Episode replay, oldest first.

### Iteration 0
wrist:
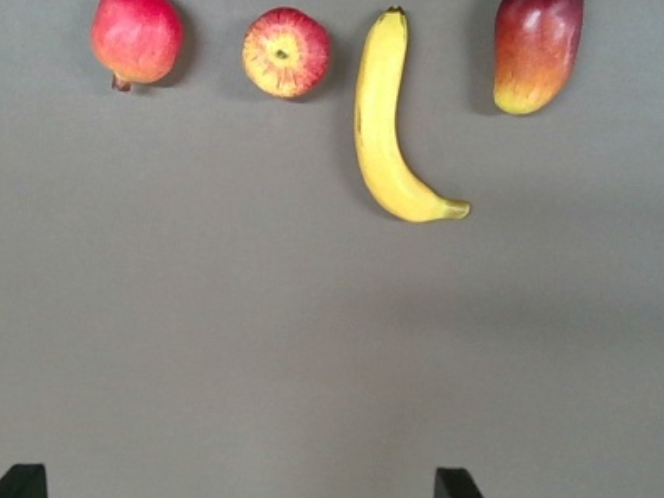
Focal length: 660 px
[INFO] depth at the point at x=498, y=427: 669 mm

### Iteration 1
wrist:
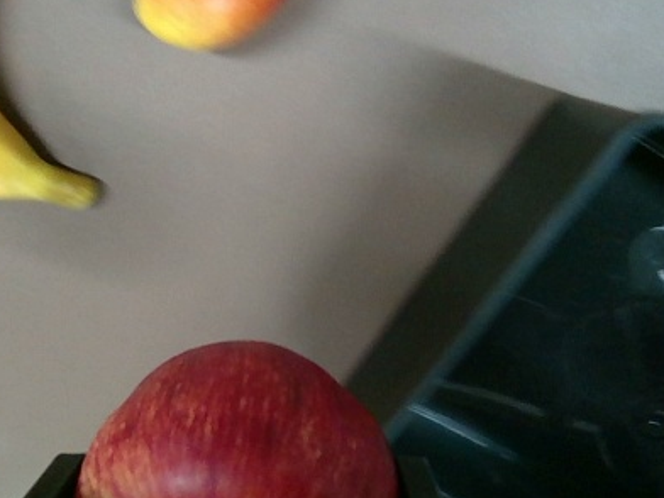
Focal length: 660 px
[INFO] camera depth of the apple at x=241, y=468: 121 mm
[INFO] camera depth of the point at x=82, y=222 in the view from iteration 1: 338 mm
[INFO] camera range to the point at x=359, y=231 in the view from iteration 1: 332 mm

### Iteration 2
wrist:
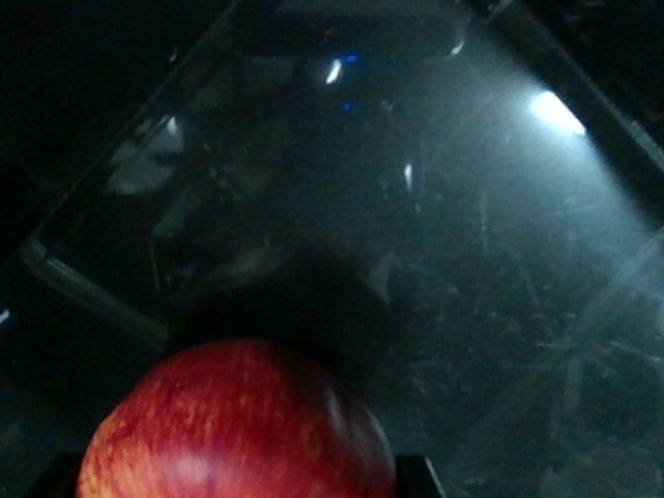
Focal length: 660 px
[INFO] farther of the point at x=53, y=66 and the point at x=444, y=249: The point at x=444, y=249

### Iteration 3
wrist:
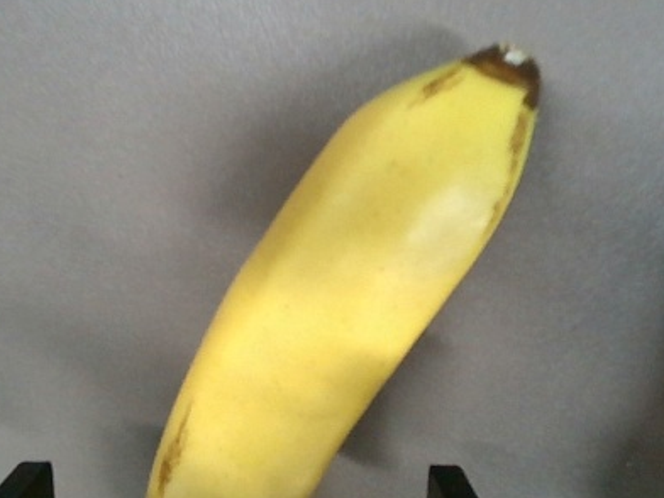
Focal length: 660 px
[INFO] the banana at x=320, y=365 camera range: 122 mm
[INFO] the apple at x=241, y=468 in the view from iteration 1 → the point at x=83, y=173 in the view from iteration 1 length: 246 mm

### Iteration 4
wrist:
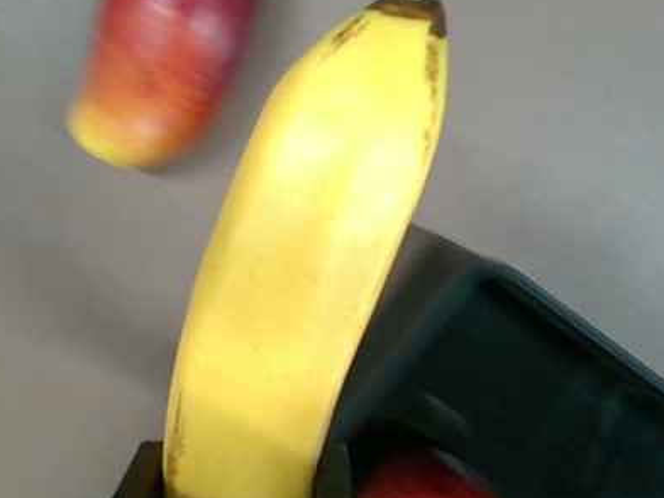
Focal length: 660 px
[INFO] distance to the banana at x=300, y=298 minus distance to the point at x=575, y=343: -230 mm
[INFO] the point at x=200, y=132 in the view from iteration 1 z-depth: 316 mm
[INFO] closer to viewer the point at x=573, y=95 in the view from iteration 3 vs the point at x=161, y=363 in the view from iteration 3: The point at x=573, y=95 in the view from iteration 3
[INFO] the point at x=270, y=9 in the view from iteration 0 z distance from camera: 580 mm
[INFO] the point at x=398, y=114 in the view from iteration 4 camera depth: 118 mm
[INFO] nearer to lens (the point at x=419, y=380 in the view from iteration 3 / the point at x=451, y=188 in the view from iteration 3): The point at x=451, y=188 in the view from iteration 3
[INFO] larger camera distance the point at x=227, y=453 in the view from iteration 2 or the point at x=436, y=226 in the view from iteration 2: The point at x=436, y=226 in the view from iteration 2
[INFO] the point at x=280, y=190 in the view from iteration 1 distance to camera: 325 mm
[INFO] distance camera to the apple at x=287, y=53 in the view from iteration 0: 528 mm
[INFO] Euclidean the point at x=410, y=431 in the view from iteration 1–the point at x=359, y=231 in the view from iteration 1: 124 mm
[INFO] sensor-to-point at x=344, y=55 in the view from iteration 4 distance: 118 mm
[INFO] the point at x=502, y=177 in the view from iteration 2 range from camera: 162 mm
